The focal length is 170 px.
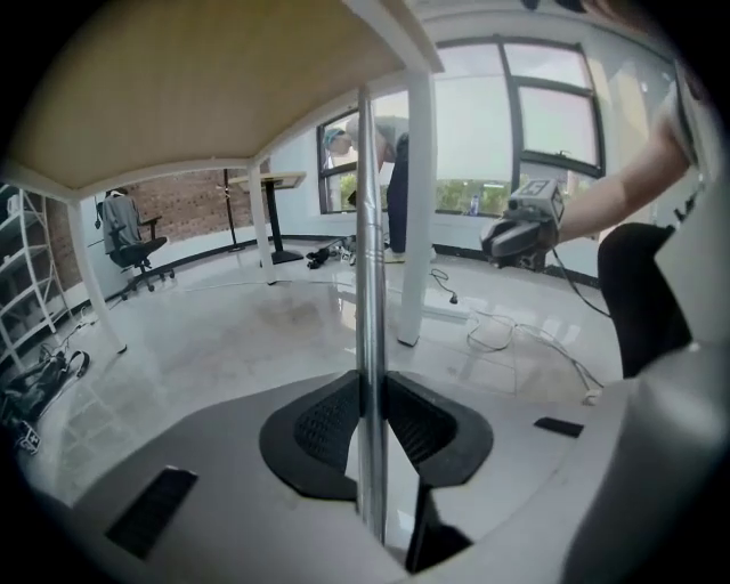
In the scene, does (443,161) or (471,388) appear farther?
(443,161)

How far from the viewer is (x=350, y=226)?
7.134 feet

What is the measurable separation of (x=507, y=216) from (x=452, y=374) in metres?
0.381

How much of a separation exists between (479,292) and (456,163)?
1.501 metres

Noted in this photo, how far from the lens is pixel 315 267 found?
1196 millimetres

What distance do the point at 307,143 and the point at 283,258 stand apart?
207.6cm

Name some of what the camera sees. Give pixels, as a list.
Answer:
- pole (368,229)

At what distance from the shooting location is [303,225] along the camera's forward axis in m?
2.676

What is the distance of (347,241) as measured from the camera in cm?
156.3

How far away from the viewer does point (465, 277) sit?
3.324 feet

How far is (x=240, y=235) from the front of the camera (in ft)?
8.336

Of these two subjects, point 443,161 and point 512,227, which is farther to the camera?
point 443,161

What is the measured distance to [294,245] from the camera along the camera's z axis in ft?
7.474

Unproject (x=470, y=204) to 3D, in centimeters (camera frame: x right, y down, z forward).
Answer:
(106.3, -88.0, 153.2)

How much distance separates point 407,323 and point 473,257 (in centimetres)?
131.8

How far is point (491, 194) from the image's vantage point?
1.373m

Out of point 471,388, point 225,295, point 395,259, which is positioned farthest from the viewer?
point 395,259

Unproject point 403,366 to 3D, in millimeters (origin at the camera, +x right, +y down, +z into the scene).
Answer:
(92, 203, 424)
